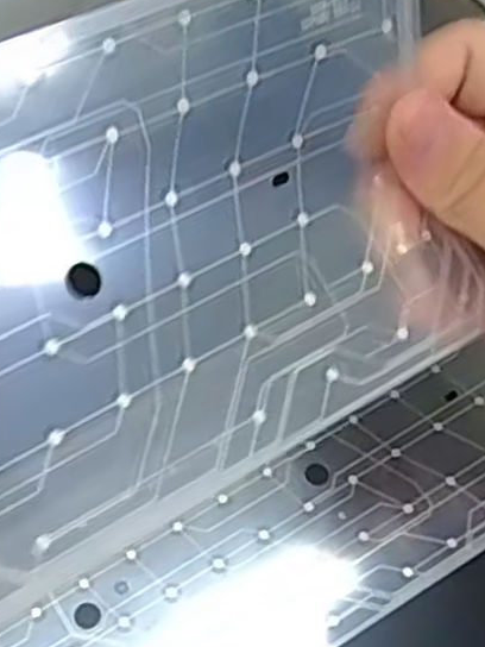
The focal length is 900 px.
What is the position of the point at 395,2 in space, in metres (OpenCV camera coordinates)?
(0.036, -0.076, 0.232)

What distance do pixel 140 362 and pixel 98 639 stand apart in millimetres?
120

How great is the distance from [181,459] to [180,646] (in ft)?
0.34

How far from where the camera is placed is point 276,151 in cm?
23.3

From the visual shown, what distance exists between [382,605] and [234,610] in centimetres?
4.9

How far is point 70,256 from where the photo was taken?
8.15 inches

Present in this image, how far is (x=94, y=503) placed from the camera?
20.3cm

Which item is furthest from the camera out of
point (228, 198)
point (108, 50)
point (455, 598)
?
point (455, 598)

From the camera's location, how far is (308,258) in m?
0.24

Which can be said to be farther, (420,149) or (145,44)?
(420,149)

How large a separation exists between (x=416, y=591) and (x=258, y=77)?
173 millimetres

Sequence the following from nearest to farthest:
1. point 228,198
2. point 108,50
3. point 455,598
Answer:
point 108,50 → point 228,198 → point 455,598

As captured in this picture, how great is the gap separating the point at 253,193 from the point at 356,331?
4.3 cm

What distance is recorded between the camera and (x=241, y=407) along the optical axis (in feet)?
0.72

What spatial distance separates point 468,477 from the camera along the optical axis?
32.0cm

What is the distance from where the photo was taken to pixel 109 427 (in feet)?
0.68

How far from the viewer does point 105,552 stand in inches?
7.93

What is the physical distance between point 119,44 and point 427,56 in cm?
8.9

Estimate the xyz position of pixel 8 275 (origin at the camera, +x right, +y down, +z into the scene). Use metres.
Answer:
(-0.052, -0.011, 0.200)

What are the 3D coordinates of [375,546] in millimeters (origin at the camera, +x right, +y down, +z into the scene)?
(45, 76, 304)

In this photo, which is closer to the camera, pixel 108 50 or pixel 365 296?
pixel 108 50

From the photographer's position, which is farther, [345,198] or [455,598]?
[455,598]

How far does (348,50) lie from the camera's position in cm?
23.2
